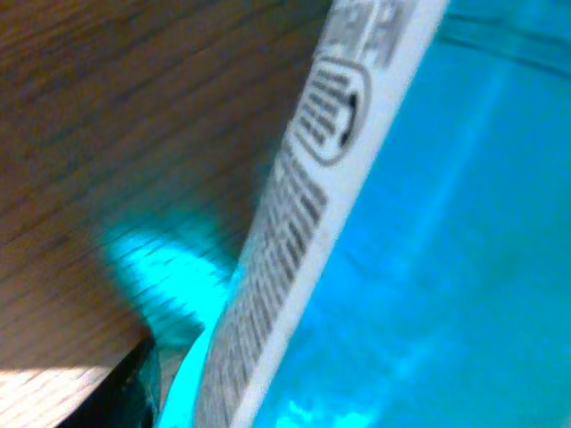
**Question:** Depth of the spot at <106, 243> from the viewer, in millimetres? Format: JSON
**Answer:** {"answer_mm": 76}

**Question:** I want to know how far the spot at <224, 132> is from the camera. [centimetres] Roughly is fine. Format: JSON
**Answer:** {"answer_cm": 8}

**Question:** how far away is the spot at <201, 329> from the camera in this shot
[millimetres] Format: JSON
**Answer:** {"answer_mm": 98}

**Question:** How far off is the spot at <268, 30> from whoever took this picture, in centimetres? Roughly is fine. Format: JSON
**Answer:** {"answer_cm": 7}

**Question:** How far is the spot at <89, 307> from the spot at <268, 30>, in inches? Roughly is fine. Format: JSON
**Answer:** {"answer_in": 3}

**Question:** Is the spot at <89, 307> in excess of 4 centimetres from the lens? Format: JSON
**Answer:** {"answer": true}

